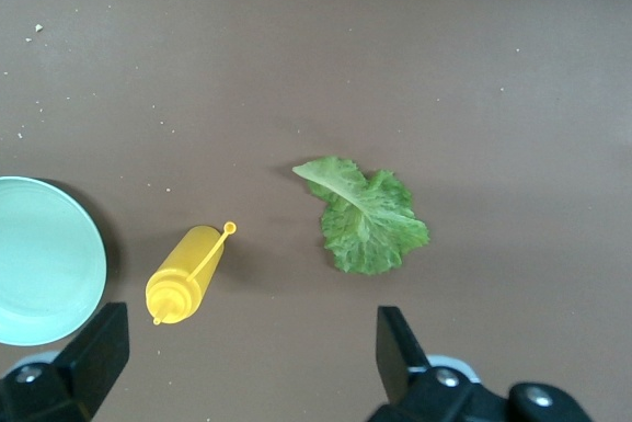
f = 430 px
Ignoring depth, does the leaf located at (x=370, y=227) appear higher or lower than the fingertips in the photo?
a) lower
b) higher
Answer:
b) higher
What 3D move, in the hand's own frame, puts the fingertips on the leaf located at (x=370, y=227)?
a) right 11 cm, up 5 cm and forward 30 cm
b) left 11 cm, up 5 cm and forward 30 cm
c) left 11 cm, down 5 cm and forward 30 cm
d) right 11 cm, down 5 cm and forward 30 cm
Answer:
d) right 11 cm, down 5 cm and forward 30 cm
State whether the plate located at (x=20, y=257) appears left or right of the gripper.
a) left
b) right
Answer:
a) left
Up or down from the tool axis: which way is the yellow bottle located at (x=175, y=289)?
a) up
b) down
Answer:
b) down
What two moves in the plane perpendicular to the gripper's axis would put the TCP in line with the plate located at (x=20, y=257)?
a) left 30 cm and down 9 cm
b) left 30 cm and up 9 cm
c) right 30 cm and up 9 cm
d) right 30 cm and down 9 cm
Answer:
a) left 30 cm and down 9 cm
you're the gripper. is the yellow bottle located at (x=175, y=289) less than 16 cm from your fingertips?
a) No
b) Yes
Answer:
a) No
